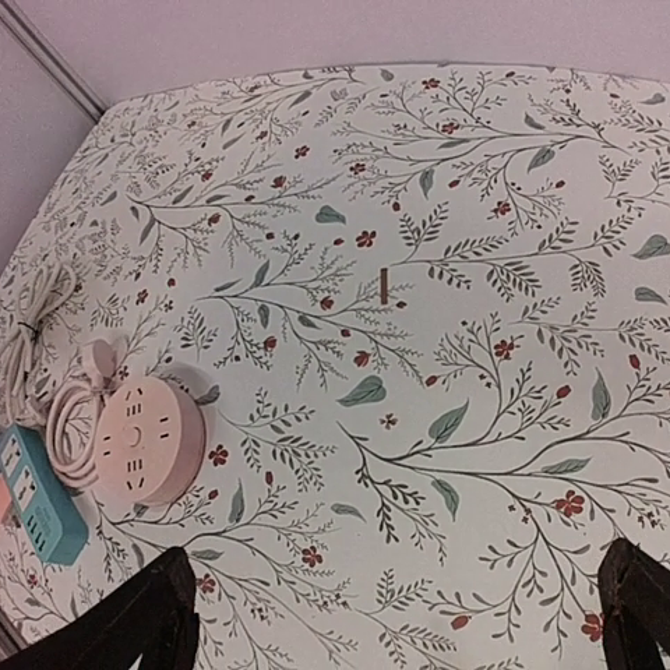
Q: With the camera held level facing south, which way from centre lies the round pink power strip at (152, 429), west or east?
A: East.
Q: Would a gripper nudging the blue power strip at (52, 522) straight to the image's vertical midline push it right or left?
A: Right.
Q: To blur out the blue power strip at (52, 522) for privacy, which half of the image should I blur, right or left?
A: Left.
